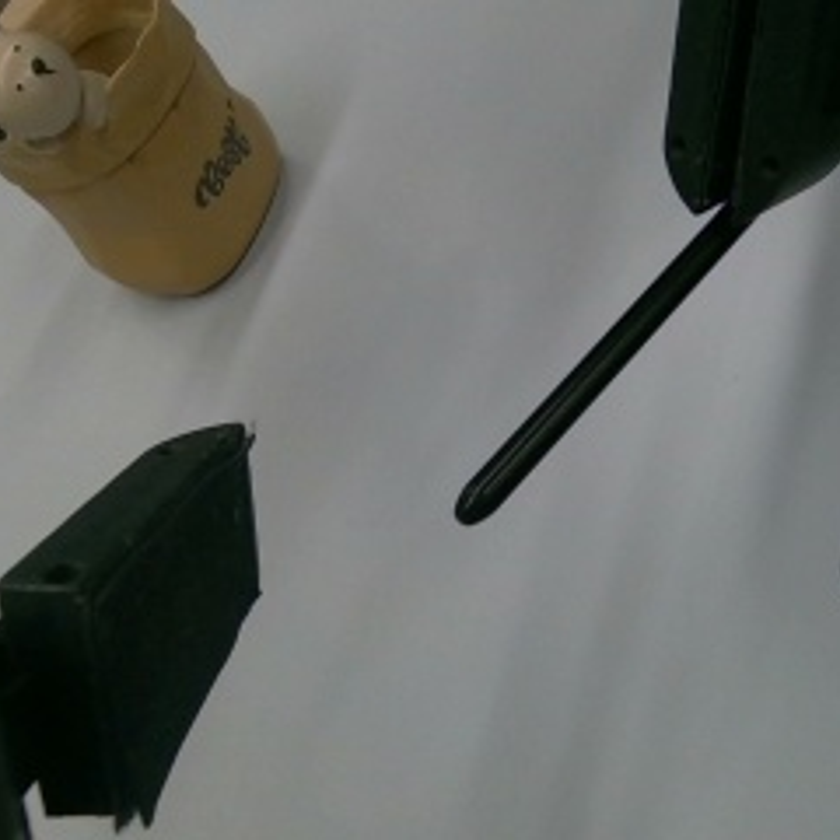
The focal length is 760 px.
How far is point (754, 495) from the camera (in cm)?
19.4
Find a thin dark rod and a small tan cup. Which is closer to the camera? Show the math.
Thin dark rod: pixel (495, 481), depth ≈ 11.2 cm
Small tan cup: pixel (155, 183), depth ≈ 24.5 cm
Comparison: 11.2 < 24.5
Answer: thin dark rod
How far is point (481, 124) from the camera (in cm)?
27.8
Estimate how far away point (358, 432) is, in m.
0.240
